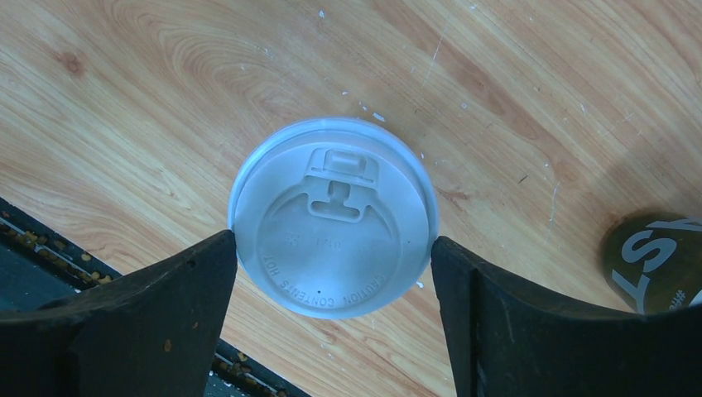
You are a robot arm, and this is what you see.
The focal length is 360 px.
I want to know how far the spot at pixel column 272, row 362 is from the camera. In inches, please.
=> about 11.3 inches
The spot at pixel column 343, row 330 closer than the spot at pixel column 656, row 246? Return a boolean.
=> false
Which is nearer in depth, the spot at pixel column 499, row 200 or the spot at pixel column 236, row 351?
=> the spot at pixel column 499, row 200
From where this photo was taken, how far away is the spot at pixel column 431, row 366 (inches)?
=> about 11.2 inches
Let me know the depth of the spot at pixel column 473, row 69. In inches, please.
=> about 8.6 inches
